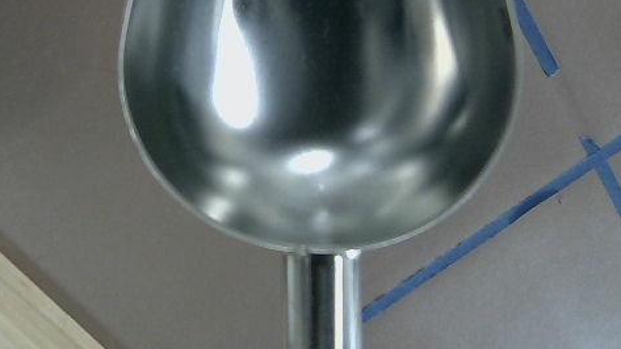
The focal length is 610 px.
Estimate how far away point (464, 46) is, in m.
0.108
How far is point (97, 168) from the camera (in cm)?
37.1
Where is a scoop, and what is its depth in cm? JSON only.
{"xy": [318, 42], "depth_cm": 9.9}
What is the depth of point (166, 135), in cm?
11.0
